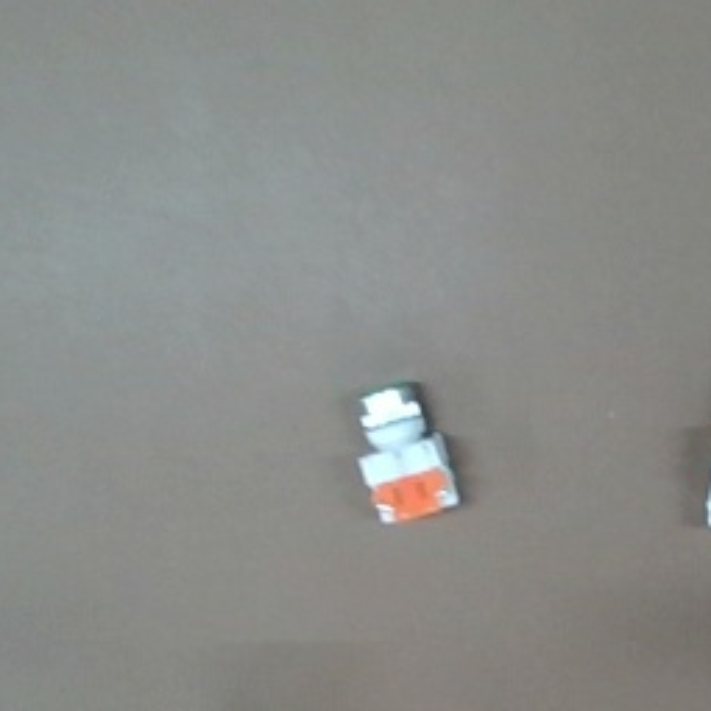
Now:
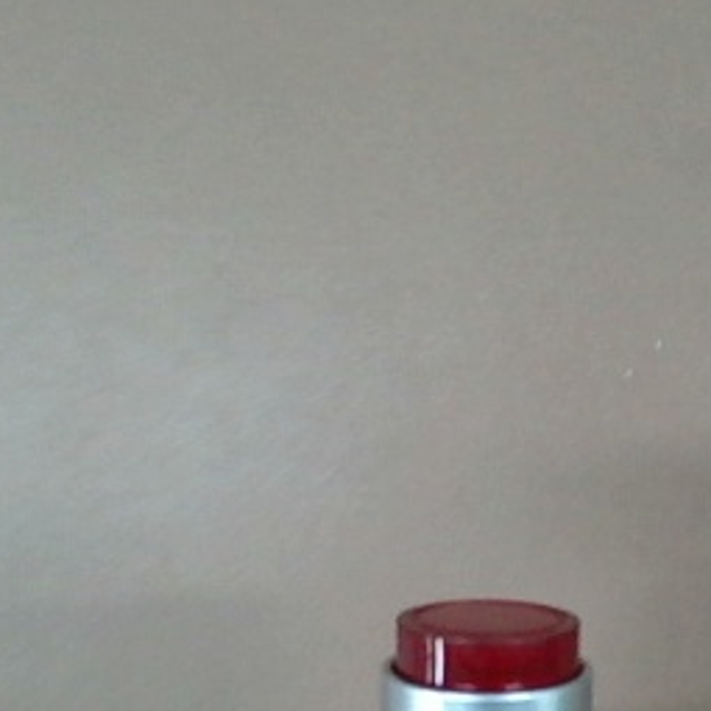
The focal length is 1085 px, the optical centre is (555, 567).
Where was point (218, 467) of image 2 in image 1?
[592, 232]
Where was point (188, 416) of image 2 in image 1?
[578, 204]
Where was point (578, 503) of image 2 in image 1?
out of view
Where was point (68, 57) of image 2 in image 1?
[531, 7]
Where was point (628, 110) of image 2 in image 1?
out of view
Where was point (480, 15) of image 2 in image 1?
out of view
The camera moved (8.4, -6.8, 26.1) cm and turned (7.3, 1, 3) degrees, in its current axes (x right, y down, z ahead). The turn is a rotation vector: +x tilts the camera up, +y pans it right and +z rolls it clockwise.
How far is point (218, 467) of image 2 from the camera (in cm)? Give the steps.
In image 1: (592, 232)
Lens distortion: small
Corrected for the turn = (592, 232) rotated by (-7.3, -1, -3) degrees = (559, 378)
Parallax in x = 559 - 218 = 341 px
Pixels from centre = 559 - 555 = 4 px
Depth = (focal length · move right - pixels from centre · move ahead) / parallax = (1085 · 8.4 - 4 · 26.1) / 341 = (9114 - 104.4) / 341 = 9009.6 / 341 = 26.4 cm
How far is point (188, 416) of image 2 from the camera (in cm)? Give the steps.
In image 1: (578, 204)
Lens distortion: small
Corrected for the turn = (578, 204) rotated by (-7.3, -1, -3) degrees = (544, 352)
Parallax in x = 544 - 188 = 356 px
Pixels from centre = 544 - 555 = -11 px
Depth = (focal length · move right - pixels from centre · move ahead) / parallax = (1085 · 8.4 - (-11) · 26.1) / 356 = (9114 - (-287.1)) / 356 = 9401.1 / 356 = 26.4 cm
